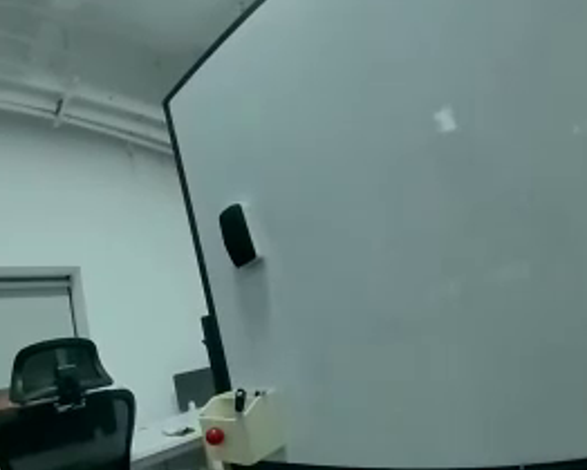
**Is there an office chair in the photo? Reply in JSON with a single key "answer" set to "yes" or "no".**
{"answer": "yes"}

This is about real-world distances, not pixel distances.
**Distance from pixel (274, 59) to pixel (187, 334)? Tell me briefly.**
The distance is about 6.7 ft.

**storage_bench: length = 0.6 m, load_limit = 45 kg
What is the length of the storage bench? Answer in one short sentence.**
The storage bench is 0.6 m long.

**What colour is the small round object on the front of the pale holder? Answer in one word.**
Red

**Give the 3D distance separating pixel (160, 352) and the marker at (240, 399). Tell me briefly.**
6.0 ft or so.

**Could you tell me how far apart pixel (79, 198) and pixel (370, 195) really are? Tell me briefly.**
Just about 6.9 ft.

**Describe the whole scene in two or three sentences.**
A large whiteboard with a dark frame fills most of the view, with a dark eraser-like object stuck to it and a pale holder at its lower left corner. To the left are a dark office chair, a desk and a pale wall. The view is tilted and the board has almost nothing on it.

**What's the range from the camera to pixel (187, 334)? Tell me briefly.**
The depth is 7.4 ft.

